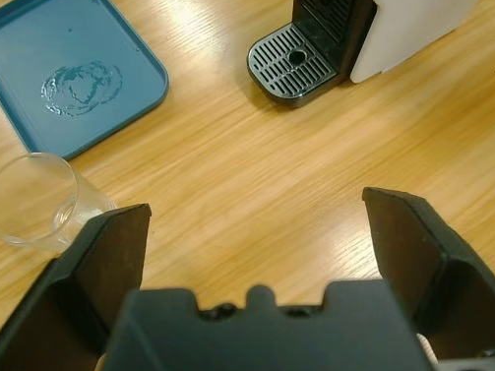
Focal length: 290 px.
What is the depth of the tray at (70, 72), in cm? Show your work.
True span ≈ 17.2 cm
Edges: (0, 103), (130, 25)
Span in the image = √((130 - 0)² + (103 - 25)²) = 152 px
Distance from the camera = focal length × true span / span in the image = 290 × 17.2 / 152 = 32.8 cm
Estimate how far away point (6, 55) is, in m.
0.343
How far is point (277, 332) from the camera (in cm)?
5.0
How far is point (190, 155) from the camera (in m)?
0.316
